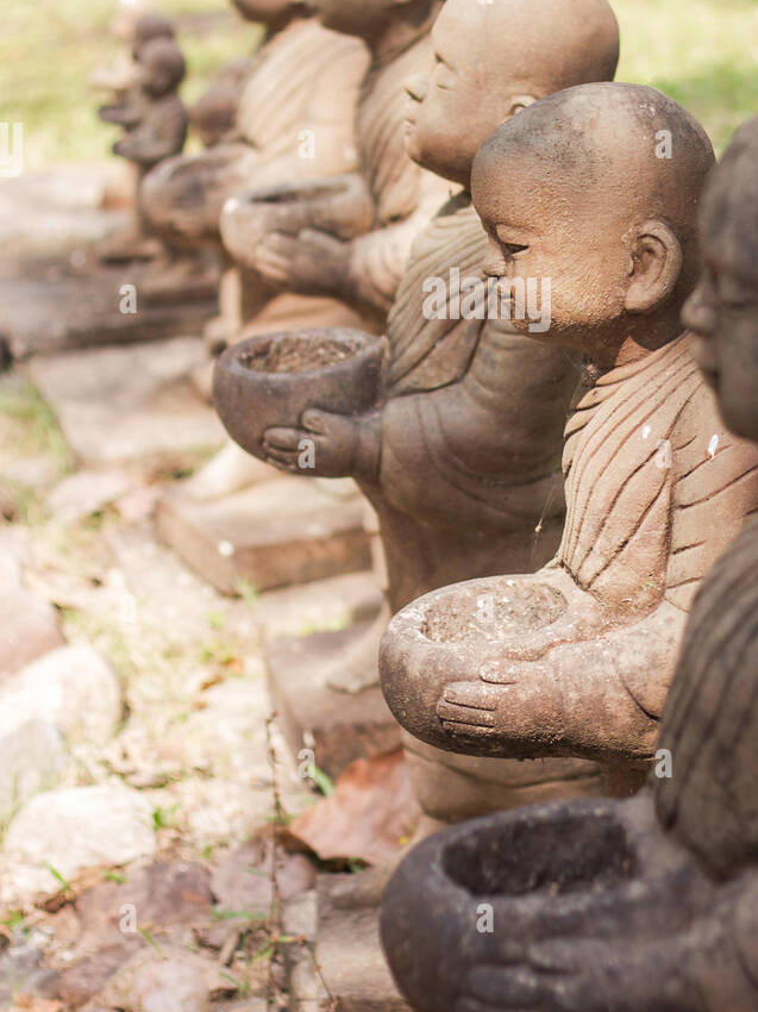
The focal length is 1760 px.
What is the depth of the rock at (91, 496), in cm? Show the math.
Edges: (49, 510), (133, 475)
Actual size ≈ 26.1 cm
Size in pixels = √((133 − 49)² + (510 − 475)²) = 91 px
Distance from the camera = focal length × actual size ÷ size in pixels = 1760 × 26.1 ÷ 91 = 504.8 cm
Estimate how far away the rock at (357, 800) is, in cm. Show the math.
Edges: (299, 846), (402, 749)
Actual size ≈ 28.3 cm
Size in pixels = √((402 − 299)² + (846 − 749)²) = 141 px
Distance from the camera = focal length × actual size ÷ size in pixels = 1760 × 28.3 ÷ 141 = 353.2 cm
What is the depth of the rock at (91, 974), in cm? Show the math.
Edges: (54, 999), (137, 940)
Actual size ≈ 19.4 cm
Size in pixels = √((137 − 54)² + (999 − 940)²) = 102 px
Distance from the camera = focal length × actual size ÷ size in pixels = 1760 × 19.4 ÷ 102 = 334.7 cm
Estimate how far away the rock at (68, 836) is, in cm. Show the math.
Edges: (0, 869), (150, 805)
Actual size ≈ 34.1 cm
Size in pixels = √((150 − 0)² + (869 − 805)²) = 163 px
Distance from the camera = focal length × actual size ÷ size in pixels = 1760 × 34.1 ÷ 163 = 368.2 cm
